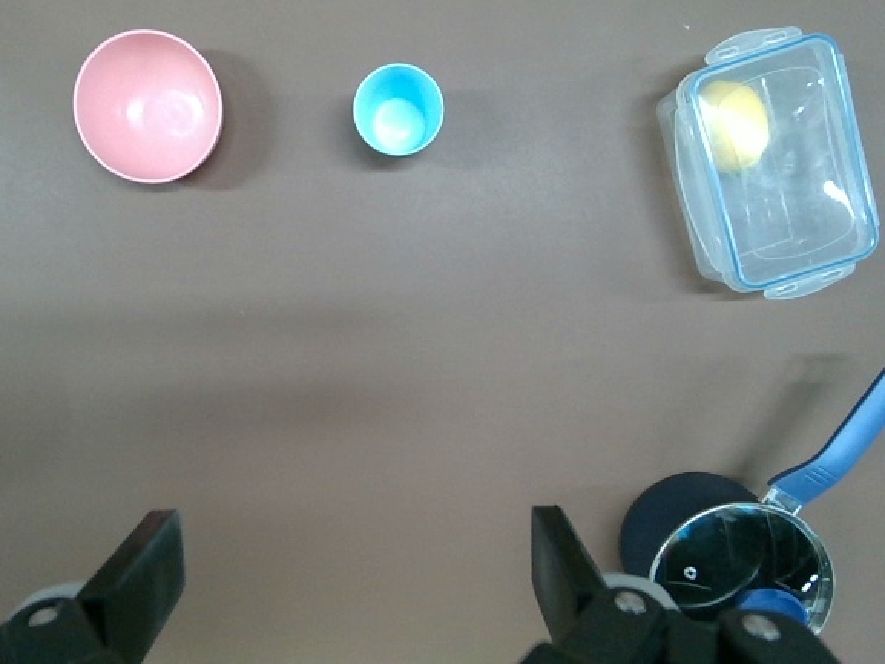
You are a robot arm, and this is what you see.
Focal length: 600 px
Tell me how wide the blue bowl at pixel <399, 108> is. Roughly is fine. -> Looks like 81 mm.
I'd like the distance from the camera to the blue bowl at pixel <399, 108>. Roughly is fine. -> 568 mm, roughly.
